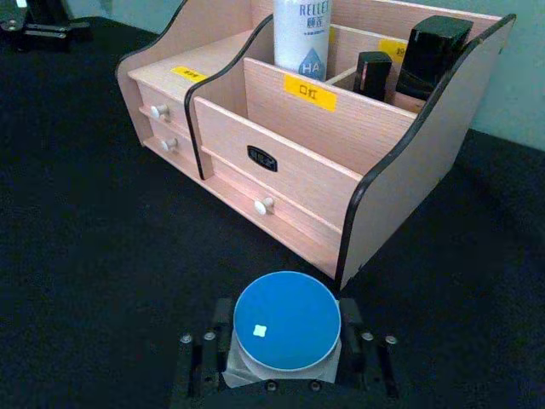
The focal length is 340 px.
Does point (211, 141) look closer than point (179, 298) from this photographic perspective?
No

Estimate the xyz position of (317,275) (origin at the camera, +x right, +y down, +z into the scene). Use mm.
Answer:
(35, 53, 250)

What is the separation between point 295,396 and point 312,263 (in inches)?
6.08

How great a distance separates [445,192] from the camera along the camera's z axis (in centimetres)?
30.5

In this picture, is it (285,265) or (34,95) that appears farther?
(34,95)

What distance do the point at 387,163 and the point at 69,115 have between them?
17.10 inches

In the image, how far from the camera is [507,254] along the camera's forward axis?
253 mm

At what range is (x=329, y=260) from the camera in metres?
0.25

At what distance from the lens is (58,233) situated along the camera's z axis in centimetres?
29.0

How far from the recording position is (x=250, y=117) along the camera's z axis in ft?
1.05

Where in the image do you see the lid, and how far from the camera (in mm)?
[287, 322], 145 mm

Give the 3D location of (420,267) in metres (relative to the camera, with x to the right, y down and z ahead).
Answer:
(0.111, 0.047, 0.248)

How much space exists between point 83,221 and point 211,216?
0.12 meters

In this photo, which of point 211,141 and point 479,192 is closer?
point 211,141

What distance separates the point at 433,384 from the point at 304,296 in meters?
0.11

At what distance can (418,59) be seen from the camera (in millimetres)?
205

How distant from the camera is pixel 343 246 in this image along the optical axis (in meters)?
0.20

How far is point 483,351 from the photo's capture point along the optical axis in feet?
0.66
